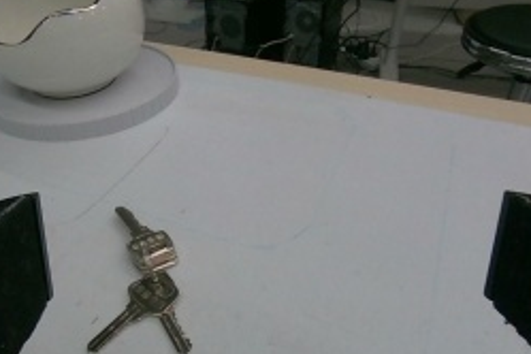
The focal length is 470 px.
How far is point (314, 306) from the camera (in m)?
0.231
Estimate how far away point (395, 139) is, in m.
0.339
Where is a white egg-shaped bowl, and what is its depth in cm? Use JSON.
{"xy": [58, 18], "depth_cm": 31.7}
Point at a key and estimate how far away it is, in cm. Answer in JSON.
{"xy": [152, 250], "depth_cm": 25.2}
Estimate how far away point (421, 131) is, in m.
0.348
